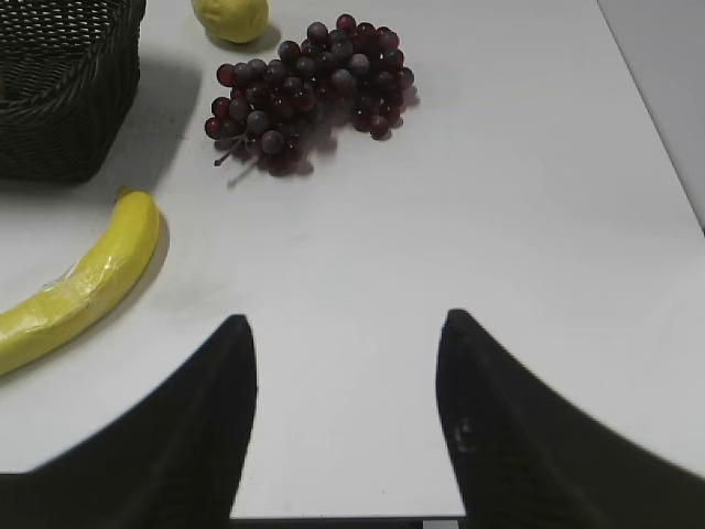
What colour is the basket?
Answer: The basket is black.
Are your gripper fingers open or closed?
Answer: My gripper fingers are open.
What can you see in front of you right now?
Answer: I see a white table with a banana, a bunch of dark red grapes, a partly visible yellow fruit and a black basket, with my two dark gripper fingers in the foreground.
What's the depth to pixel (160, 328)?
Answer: 373 millimetres
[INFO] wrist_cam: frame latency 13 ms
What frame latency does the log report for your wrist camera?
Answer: The log reports a frame latency of 13 ms.
